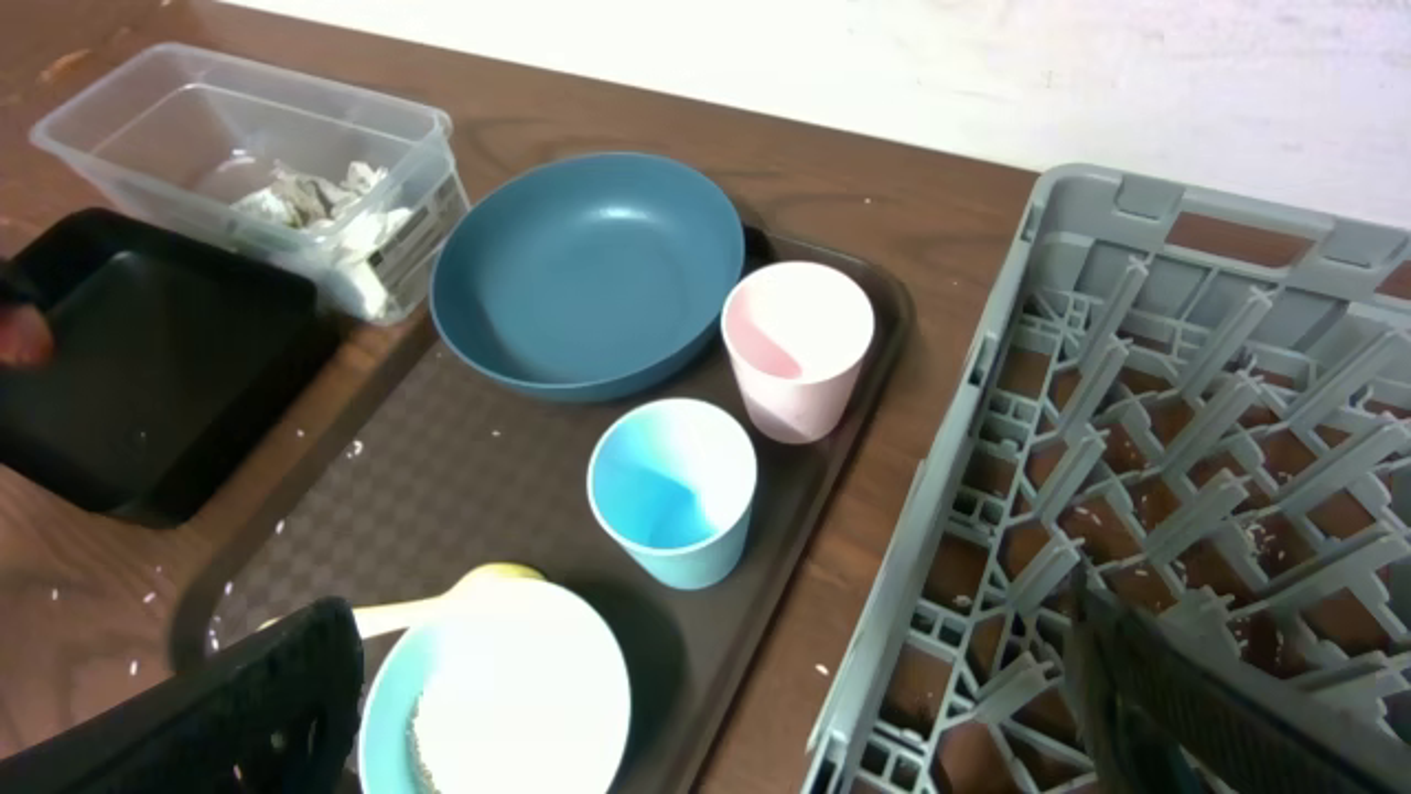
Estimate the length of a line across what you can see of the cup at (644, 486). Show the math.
Actual size ~ 8.2 cm
Edges: (587, 475), (749, 506)
Size in the image = sqrt((749 - 587)**2 + (506 - 475)**2) = 165 px
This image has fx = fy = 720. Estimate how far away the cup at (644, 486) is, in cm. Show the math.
Distance = focal length * actual size / size in the image = 720 * 8.2 / 165 = 35.8 cm
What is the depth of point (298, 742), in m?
0.083
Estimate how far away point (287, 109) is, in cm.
56.1
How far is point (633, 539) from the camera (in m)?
0.349
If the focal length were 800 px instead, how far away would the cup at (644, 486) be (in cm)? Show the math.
Distance = focal length * actual size / size in the image = 800 * 8.2 / 165 = 39.8 cm
